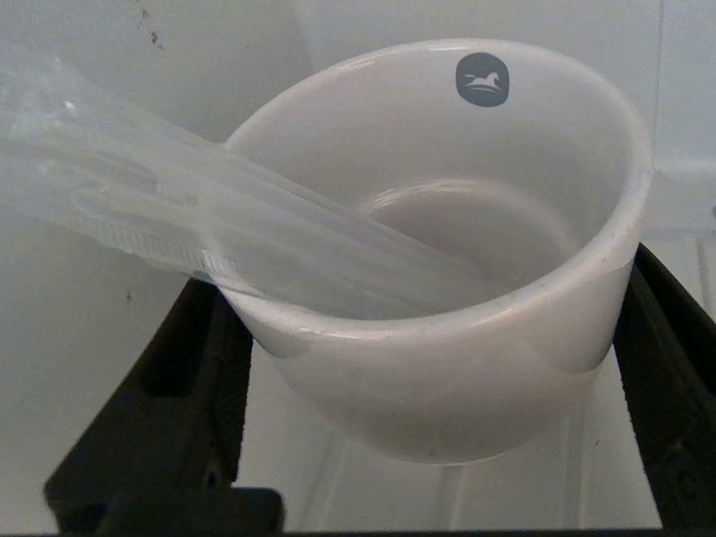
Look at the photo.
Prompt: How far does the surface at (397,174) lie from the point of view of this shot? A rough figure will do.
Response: 0.13 metres.

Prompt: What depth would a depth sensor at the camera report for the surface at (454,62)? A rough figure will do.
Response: 0.11 metres.

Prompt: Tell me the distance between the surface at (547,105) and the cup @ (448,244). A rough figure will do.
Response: 0.04 metres.

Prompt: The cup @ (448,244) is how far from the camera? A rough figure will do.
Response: 0.14 metres.

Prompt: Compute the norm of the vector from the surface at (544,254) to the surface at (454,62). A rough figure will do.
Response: 0.05 metres.

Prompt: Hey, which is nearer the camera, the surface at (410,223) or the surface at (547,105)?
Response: The surface at (547,105).

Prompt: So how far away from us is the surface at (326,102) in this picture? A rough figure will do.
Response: 0.12 metres.

